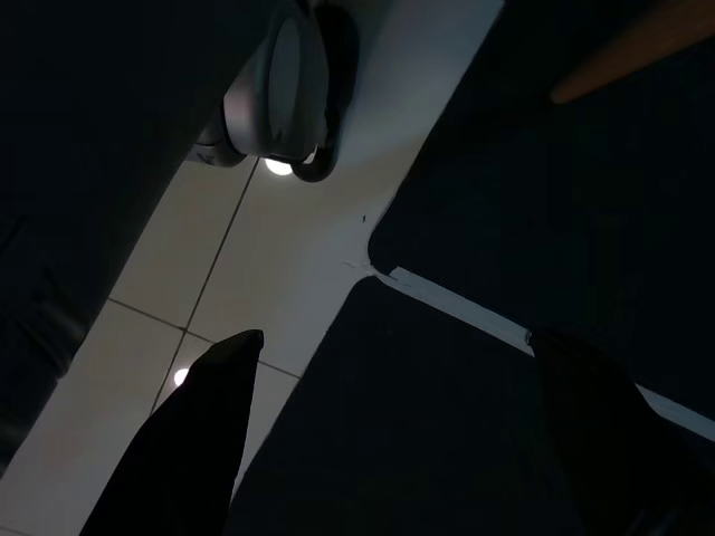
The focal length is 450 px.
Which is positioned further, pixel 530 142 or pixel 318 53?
pixel 530 142

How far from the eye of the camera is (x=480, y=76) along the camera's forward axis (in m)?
0.546

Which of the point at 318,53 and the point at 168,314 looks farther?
the point at 168,314

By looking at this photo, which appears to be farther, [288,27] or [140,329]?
[140,329]

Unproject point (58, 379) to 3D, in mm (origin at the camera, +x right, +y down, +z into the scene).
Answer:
(-71, 29, 106)

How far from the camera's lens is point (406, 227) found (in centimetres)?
61.4

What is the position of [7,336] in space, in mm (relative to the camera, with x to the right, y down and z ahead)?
(-67, 15, 86)

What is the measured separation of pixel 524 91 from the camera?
55.0 cm

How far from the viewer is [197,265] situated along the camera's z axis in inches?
25.18

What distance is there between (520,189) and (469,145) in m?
0.090

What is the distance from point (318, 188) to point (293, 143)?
1.024ft

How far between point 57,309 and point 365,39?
51.2cm

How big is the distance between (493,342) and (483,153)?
0.283 m

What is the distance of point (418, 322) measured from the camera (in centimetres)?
66.9

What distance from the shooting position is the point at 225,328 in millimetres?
677

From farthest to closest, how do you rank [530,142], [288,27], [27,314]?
[530,142] > [288,27] > [27,314]

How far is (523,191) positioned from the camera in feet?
1.951

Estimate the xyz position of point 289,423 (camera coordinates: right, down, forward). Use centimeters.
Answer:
(-11.2, 27.3, 74.2)

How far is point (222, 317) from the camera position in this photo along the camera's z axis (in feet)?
2.198

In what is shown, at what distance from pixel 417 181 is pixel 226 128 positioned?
0.398 metres

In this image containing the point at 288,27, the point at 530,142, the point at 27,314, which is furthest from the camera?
the point at 530,142

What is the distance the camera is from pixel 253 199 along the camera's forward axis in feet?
1.982

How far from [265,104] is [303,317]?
47.7 cm
